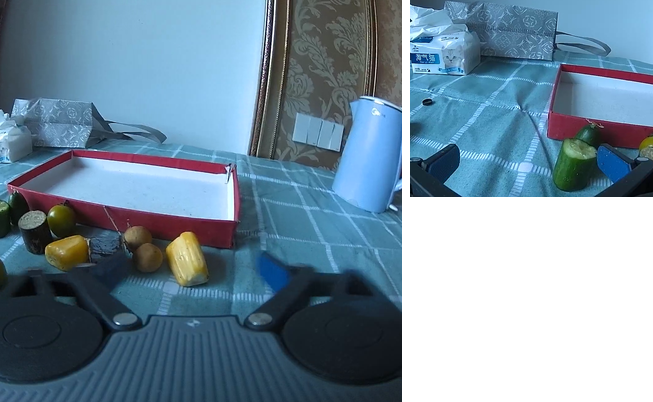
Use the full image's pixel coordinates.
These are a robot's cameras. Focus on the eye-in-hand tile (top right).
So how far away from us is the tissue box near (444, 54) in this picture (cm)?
About 38.2 cm.
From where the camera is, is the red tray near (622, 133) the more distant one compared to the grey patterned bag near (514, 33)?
No.
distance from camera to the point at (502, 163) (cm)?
About 20.2 cm.
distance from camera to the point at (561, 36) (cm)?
About 58.0 cm.
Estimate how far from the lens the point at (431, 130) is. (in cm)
About 24.2 cm.
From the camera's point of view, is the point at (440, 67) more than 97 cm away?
No.
